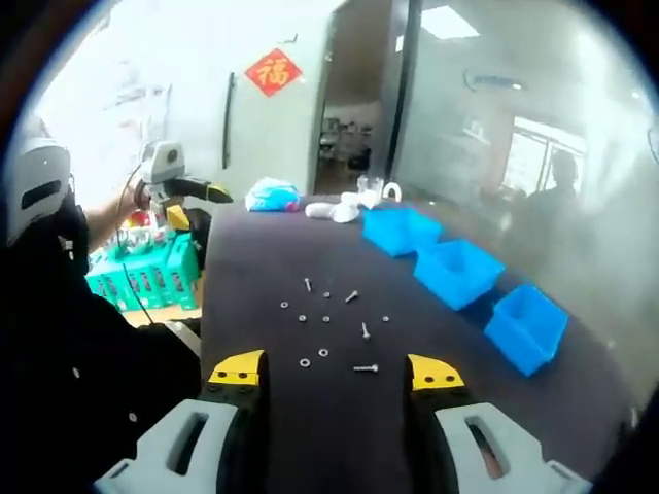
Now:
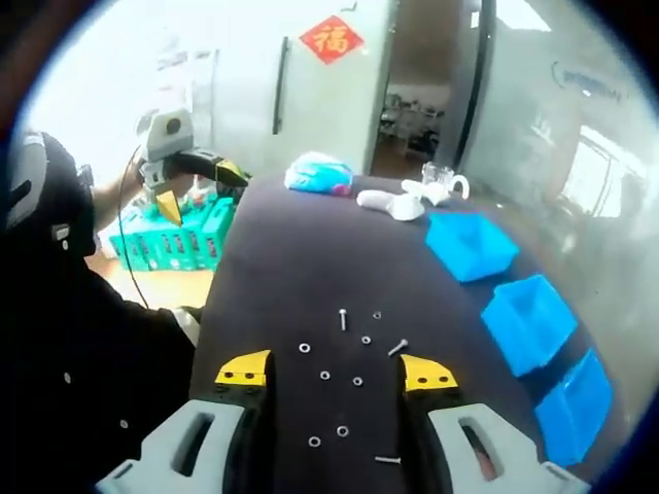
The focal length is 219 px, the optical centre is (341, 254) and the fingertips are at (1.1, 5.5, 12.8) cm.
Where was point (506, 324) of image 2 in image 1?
[437, 275]
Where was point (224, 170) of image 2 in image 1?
[214, 190]
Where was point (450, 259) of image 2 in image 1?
[383, 242]
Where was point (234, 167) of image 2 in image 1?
[221, 187]
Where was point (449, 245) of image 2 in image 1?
[381, 232]
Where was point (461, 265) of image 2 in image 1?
[392, 244]
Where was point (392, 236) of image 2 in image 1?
[336, 234]
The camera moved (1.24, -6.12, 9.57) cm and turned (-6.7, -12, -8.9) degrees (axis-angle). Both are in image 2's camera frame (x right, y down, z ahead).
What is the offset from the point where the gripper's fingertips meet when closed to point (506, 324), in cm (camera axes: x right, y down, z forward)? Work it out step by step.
Match in image 1: (437, 275)
Lens distortion: too large to triangulate
Depth by eye ~ 20.2 cm
Right of the camera ~ 20.2 cm
Down from the camera ~ 8.7 cm
Offset = (right, down, depth) - fingertips = (20.2, 8.7, 20.2) - (1.1, 5.5, 12.8) = (19.1, 3.2, 7.4) cm
Would the fingertips close on that exact spot? no
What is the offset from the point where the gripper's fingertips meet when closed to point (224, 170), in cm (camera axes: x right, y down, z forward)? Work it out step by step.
Match in image 1: (214, 190)
Lens distortion: too large to triangulate
Depth by eye ~ 22.6 cm
Right of the camera ~ -14.3 cm
Down from the camera ~ -10.3 cm
Offset = (right, down, depth) - fingertips = (-14.3, -10.3, 22.6) - (1.1, 5.5, 12.8) = (-15.4, -15.8, 9.8) cm
Would the fingertips close on that exact spot? no
